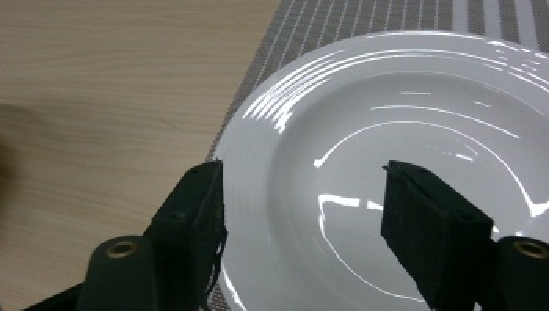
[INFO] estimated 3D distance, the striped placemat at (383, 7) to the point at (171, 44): 19.4 cm
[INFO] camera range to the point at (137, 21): 35.5 cm
